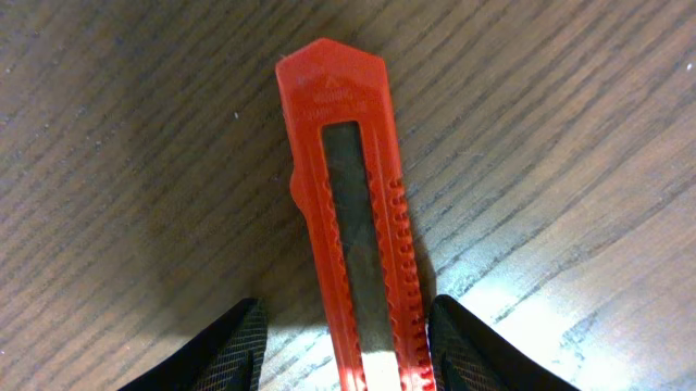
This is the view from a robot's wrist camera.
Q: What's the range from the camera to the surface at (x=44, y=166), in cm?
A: The surface at (x=44, y=166) sits about 8.8 cm away.
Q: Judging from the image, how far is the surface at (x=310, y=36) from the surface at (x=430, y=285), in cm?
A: Best guess: 7.2 cm.
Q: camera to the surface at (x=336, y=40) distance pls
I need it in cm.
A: Somewhere near 8.3 cm.
